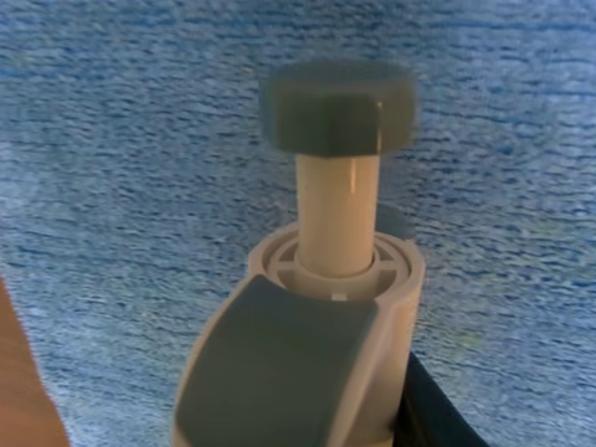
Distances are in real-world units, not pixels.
The distance of pixel (467, 193) from pixel (68, 22) is about 13.3 centimetres.
Pixel (492, 412) and the blue woven cloth at (576, 186) sit about 8.9 centimetres from each other.
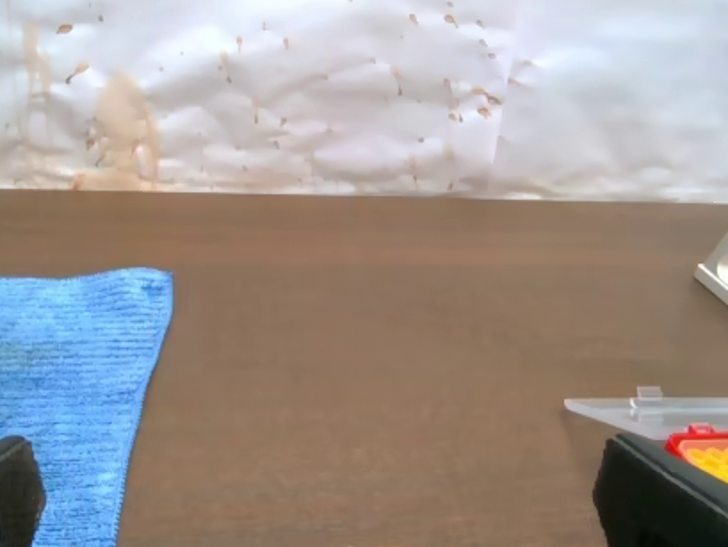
The distance of pixel (374, 207) from pixel (645, 84) is about 32.2 centimetres.
Pixel (705, 86) and pixel (59, 259) sit about 68.4 centimetres from each other.
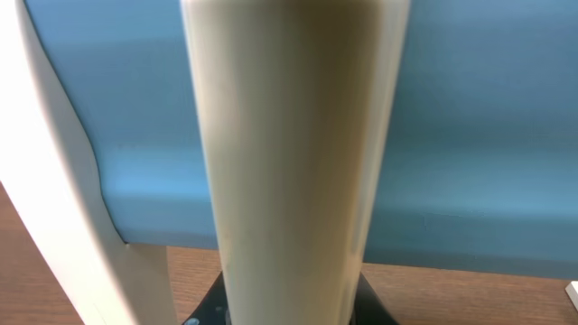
The distance of pixel (421, 254) from pixel (350, 303) is about 2.1 centimetres.
Pixel (473, 254) and pixel (487, 292) sit about 26.3 centimetres from each other.
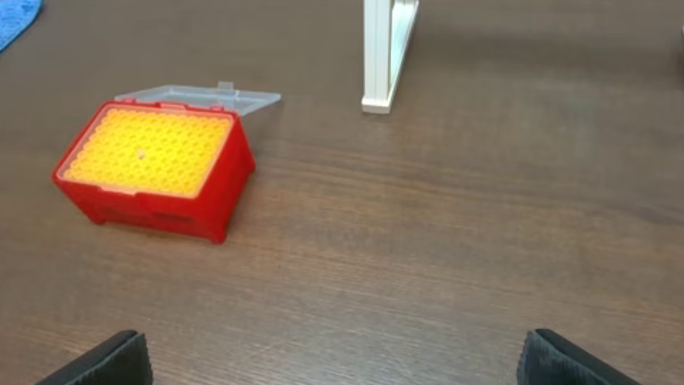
The distance of pixel (130, 86) from the tip box at (157, 167) is about 19.8 centimetres.
Pixel (118, 371) and pixel (13, 227) sit about 38.7 centimetres from each other.
